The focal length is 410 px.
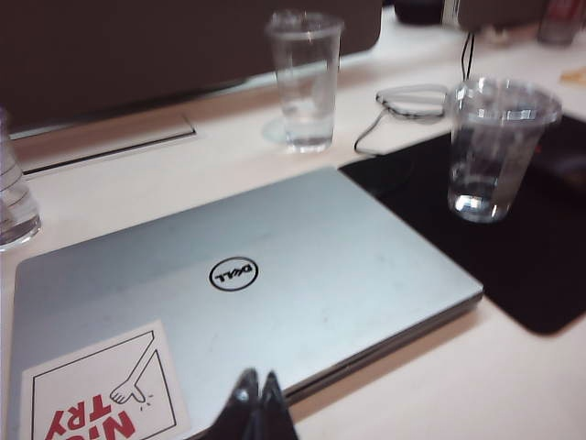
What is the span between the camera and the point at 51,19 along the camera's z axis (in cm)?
57.0

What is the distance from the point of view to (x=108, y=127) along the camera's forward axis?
66.5 centimetres

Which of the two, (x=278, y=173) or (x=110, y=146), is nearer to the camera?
(x=278, y=173)

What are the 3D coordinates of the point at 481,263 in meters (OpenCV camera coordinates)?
(0.157, 0.037, 0.362)

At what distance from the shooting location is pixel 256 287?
0.331m

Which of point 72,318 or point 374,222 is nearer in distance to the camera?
point 72,318

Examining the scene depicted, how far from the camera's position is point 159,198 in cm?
48.8

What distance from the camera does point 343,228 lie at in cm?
38.5

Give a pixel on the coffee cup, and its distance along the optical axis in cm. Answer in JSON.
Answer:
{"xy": [493, 151], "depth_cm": 36.1}

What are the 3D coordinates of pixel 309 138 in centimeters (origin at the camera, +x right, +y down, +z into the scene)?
(1.2, -10.9, 55.1)

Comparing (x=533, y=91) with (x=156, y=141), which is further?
(x=156, y=141)

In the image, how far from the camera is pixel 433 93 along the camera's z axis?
2.269 ft

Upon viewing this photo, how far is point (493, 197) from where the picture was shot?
0.393m

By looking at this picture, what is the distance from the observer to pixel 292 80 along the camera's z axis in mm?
507

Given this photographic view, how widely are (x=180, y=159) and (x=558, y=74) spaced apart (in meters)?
0.654

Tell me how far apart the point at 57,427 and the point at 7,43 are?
0.545 m

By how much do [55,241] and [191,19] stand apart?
40.6cm

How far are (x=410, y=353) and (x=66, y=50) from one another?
61.5 cm
